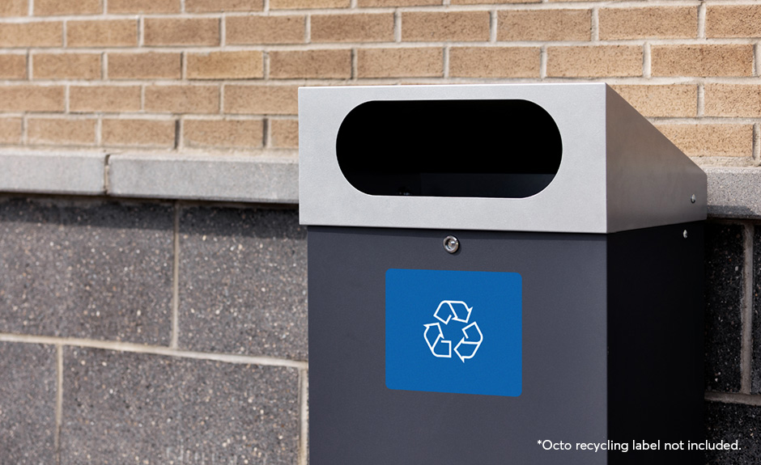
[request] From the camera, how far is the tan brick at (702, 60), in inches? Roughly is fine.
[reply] Around 79in.
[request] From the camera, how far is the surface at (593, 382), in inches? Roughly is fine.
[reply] Around 57in.
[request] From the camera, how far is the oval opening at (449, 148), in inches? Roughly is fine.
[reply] Around 74in.
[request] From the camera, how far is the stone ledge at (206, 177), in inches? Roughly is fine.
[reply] Around 86in.
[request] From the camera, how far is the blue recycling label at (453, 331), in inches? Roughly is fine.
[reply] Around 58in.
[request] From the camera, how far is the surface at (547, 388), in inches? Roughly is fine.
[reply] Around 57in.
